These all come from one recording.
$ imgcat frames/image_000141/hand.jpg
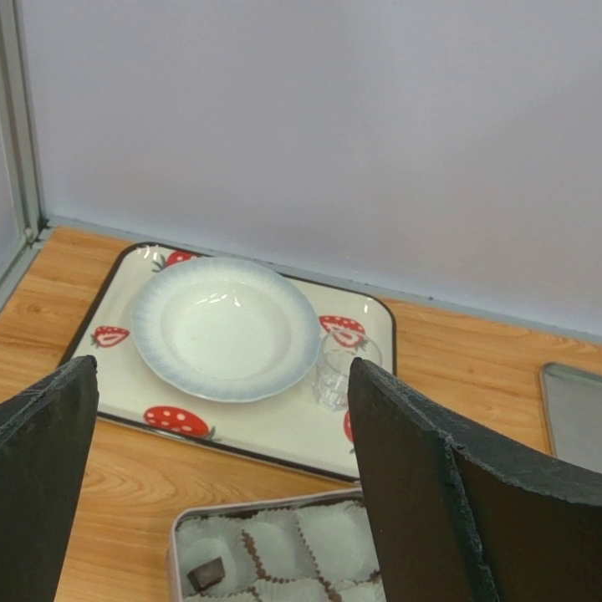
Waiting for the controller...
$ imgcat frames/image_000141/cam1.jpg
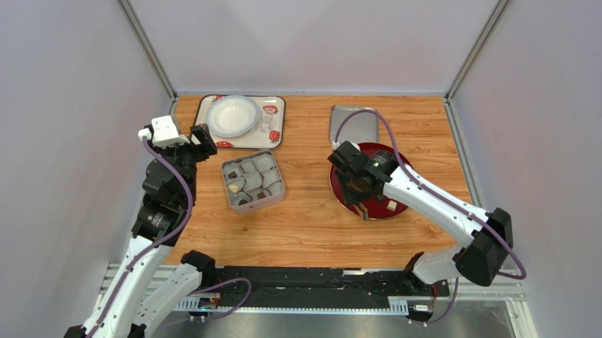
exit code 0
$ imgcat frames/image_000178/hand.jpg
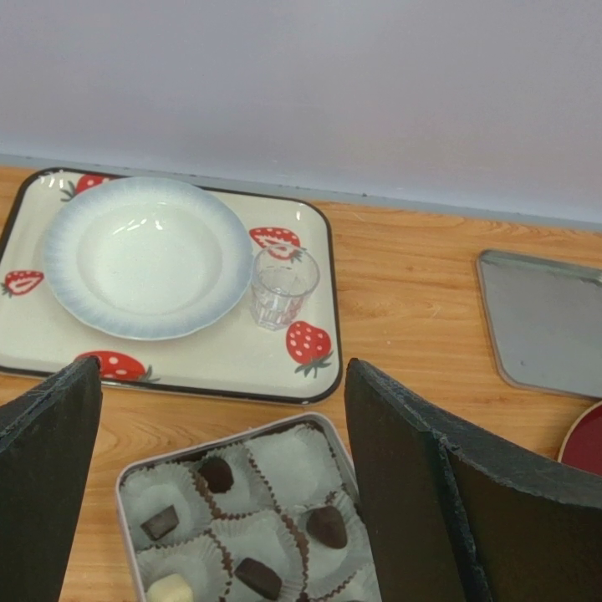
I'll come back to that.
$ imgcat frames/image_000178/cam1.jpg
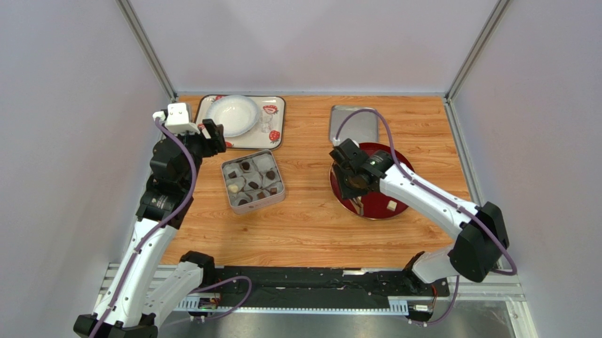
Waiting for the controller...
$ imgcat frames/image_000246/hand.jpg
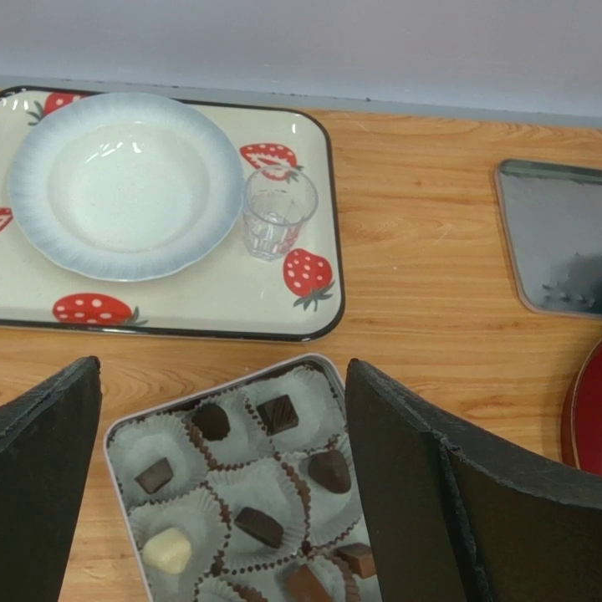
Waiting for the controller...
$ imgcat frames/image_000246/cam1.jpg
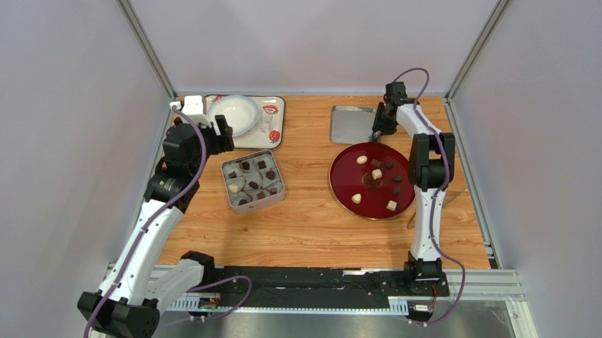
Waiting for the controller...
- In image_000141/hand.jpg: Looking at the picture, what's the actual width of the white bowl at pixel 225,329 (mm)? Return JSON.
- {"estimate_mm": 210}
